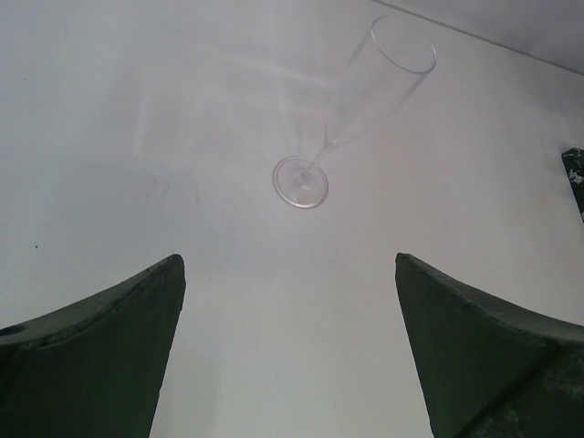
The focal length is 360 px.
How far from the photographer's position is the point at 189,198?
374mm

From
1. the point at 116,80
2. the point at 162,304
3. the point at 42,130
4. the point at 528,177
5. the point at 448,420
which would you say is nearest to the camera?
the point at 448,420

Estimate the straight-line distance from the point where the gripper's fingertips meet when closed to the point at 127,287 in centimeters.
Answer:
6.5

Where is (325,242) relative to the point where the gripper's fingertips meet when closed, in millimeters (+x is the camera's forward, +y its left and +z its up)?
(258, -37, -7)

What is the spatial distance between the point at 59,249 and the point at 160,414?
0.557ft

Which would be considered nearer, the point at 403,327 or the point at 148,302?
the point at 148,302

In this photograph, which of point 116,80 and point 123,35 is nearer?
point 116,80

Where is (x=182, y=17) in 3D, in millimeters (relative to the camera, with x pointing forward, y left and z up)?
(468, 149, 269)

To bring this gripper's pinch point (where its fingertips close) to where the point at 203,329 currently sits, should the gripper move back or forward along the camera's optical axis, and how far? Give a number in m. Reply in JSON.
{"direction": "forward", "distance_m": 0.180}

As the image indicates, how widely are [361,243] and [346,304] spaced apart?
0.077 metres

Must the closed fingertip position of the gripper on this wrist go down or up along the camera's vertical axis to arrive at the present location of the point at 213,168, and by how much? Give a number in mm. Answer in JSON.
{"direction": "up", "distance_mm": 76}

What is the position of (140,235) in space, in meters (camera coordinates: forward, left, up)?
(0.344, 0.149, -0.016)

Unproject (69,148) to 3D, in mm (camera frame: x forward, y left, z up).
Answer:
(354, 226, 72)

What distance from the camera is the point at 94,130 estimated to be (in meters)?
0.369

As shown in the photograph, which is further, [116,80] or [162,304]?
[116,80]

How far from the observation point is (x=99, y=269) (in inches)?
12.63

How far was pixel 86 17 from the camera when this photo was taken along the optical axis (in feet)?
1.376

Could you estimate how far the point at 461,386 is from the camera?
92 mm

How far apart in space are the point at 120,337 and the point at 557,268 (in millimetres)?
607

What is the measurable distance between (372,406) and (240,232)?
22.2cm

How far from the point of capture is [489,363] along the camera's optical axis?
7.9cm

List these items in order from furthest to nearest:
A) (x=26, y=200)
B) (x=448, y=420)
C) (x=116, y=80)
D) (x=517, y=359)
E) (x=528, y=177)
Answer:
(x=528, y=177) → (x=116, y=80) → (x=26, y=200) → (x=448, y=420) → (x=517, y=359)

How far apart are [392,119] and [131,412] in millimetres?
507

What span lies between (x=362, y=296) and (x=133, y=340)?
323 mm

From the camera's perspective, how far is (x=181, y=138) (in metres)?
0.398

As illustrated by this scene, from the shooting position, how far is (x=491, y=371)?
0.256 feet

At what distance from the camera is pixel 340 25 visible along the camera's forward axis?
571mm
